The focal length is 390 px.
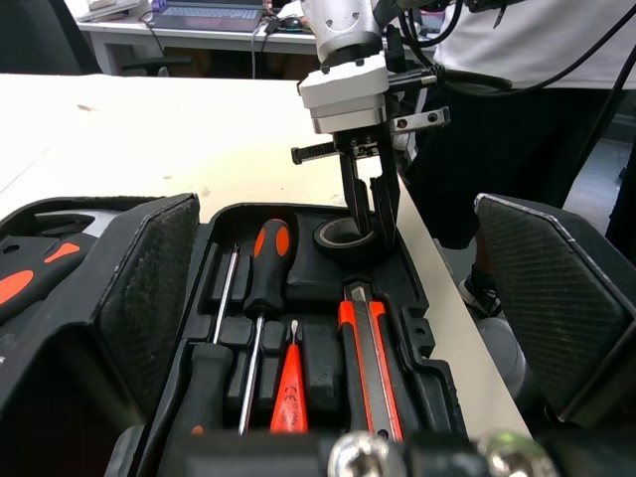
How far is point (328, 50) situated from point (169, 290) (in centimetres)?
22.7

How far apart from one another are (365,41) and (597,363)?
237 mm

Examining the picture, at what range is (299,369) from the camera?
0.201 meters

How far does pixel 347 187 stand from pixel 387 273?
0.070m

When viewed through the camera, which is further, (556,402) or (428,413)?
(428,413)

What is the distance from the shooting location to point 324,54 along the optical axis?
26.0 cm

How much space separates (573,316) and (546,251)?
1.3 cm

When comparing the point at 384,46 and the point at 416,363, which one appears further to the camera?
the point at 384,46

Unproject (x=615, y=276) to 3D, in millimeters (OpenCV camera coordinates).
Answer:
(47, 6, 61)

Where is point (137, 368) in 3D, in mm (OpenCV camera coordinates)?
(-30, 22, 64)

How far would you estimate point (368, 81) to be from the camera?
21.6 centimetres

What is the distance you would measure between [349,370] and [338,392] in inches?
0.49

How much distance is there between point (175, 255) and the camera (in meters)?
0.081

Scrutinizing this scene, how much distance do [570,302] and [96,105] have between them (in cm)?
64.9

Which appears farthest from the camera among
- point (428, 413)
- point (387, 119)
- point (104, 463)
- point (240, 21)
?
point (240, 21)

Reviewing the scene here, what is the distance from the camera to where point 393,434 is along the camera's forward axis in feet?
0.572

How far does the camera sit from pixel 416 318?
0.767ft

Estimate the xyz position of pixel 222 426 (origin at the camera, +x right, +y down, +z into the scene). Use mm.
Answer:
(-45, 88, 179)

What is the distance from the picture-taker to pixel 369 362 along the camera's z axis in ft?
0.669

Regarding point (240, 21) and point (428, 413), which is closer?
point (428, 413)

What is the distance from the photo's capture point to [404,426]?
0.181 metres

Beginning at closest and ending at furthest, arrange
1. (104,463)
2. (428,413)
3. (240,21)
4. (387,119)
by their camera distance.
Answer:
(104,463)
(428,413)
(387,119)
(240,21)

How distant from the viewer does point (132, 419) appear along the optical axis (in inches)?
2.59
